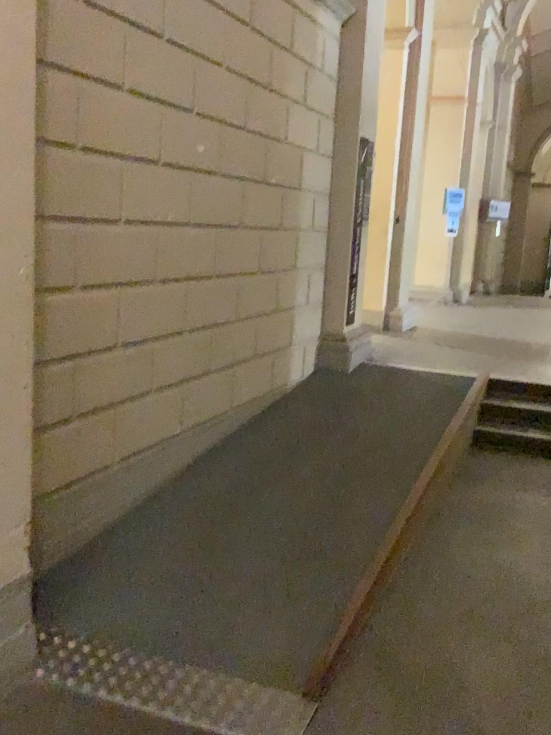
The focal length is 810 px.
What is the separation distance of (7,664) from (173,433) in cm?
183

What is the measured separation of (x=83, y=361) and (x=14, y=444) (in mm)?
891

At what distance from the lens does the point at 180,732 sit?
2430 millimetres

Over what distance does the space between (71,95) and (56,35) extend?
228mm

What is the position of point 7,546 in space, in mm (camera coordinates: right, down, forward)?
(-852, 569, 2589)

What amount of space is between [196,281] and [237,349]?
0.77 m

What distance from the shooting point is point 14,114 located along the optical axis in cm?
236

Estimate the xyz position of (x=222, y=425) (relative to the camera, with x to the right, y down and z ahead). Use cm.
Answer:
(-32, 35, 491)

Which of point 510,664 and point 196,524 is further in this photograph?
point 196,524

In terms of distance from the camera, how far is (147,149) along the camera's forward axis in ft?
12.1

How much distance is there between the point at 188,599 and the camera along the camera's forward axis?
3166 mm

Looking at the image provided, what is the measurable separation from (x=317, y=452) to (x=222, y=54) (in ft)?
7.45

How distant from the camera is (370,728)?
251cm

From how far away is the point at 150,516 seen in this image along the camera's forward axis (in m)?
3.83

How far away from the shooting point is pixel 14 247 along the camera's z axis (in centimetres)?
243

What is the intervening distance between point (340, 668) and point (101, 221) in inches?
79.4

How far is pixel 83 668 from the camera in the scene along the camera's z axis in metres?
2.72

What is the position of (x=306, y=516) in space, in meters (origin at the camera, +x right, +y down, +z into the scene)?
(0.15, 0.72, 3.89)

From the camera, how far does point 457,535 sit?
4.09m
